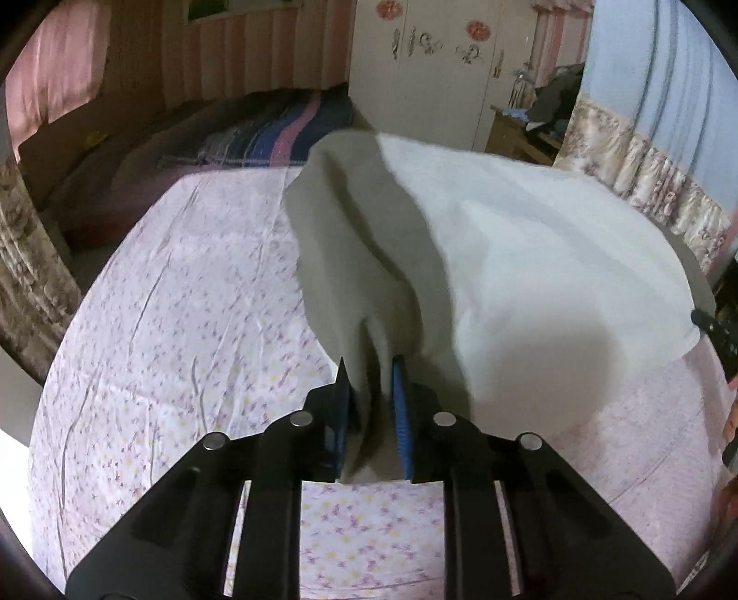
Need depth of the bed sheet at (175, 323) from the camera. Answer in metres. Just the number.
0.197
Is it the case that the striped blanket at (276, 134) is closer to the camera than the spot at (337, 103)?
yep
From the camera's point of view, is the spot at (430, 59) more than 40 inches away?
yep
